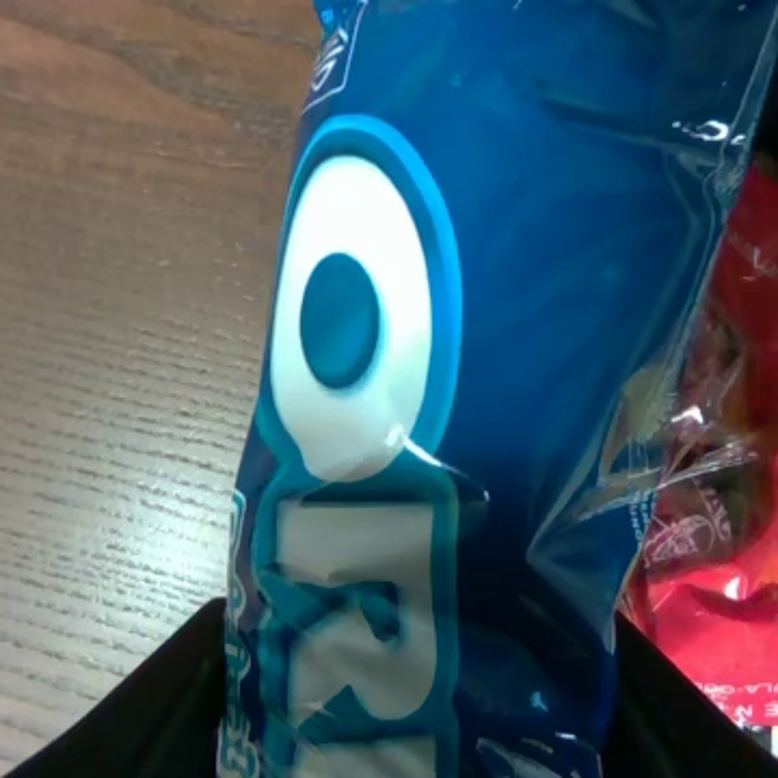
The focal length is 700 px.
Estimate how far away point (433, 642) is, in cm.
6.3
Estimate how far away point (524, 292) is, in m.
0.063
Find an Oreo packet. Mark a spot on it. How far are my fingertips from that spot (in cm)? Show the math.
Where the fingertips would meet: at (395, 638), depth ≈ 9.5 cm
Oreo packet: at (519, 171), depth ≈ 6.2 cm
Forward = object depth - fingertip depth = 6.2 - 9.5 = -3.3 cm
Right of the fingertips ≈ 1.1 cm
Down from the fingertips ≈ -5.3 cm
Distance = sqrt(forward^2 + right^2 + down^2) = sqrt((-3.3)^2 + 1.1^2 + (-5.3)^2) = 6.3 cm
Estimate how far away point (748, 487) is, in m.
0.129
